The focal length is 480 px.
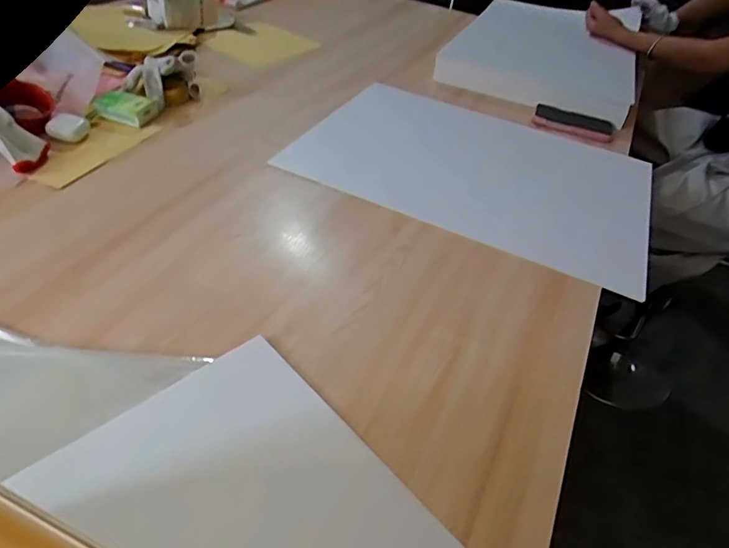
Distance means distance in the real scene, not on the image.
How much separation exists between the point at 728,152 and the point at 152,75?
46.81 inches

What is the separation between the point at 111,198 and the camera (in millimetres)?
642

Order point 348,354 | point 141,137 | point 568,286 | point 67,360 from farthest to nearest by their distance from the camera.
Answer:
point 141,137 > point 568,286 > point 348,354 > point 67,360

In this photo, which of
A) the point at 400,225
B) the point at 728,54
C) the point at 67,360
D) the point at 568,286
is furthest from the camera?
the point at 728,54

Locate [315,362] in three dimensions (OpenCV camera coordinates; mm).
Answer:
(-49, 88, 475)

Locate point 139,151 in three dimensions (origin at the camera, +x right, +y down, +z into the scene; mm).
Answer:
(-340, -185, 724)

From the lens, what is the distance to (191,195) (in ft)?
2.126

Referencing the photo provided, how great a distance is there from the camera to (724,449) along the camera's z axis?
1.370 m

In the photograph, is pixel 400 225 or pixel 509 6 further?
pixel 509 6

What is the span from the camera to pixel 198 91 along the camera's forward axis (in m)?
0.871

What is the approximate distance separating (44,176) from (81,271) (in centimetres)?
20.0

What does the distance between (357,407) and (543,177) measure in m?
0.795

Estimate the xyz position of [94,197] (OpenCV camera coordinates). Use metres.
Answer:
(-0.357, -0.101, 0.633)

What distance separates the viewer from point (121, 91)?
0.808 meters

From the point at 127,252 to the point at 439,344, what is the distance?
38.6cm

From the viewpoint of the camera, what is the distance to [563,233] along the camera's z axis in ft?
3.900

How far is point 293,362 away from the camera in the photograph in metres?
0.466

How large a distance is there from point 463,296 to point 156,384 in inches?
13.08

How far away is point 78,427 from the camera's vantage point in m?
0.398

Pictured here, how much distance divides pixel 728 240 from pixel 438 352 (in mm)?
840

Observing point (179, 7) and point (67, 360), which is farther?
point (179, 7)

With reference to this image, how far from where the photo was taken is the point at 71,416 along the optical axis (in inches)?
15.70

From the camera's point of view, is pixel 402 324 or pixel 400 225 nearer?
pixel 402 324
